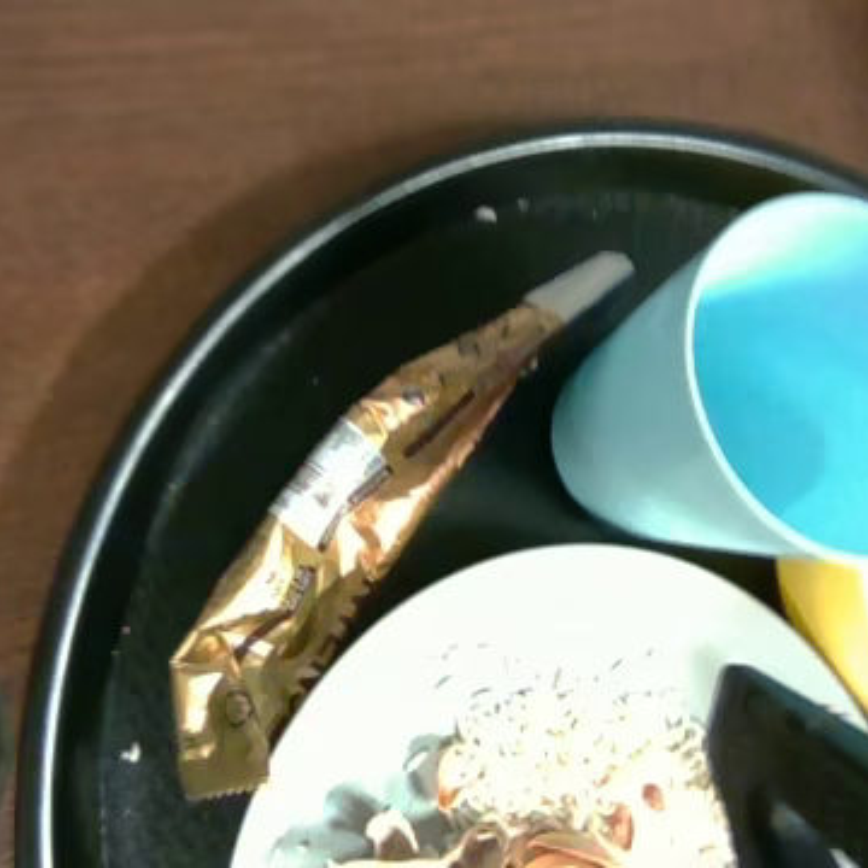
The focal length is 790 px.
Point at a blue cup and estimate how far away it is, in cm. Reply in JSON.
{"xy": [782, 408], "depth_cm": 20.8}
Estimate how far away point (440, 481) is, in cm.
19.5
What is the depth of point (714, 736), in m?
0.095
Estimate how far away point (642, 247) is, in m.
0.254
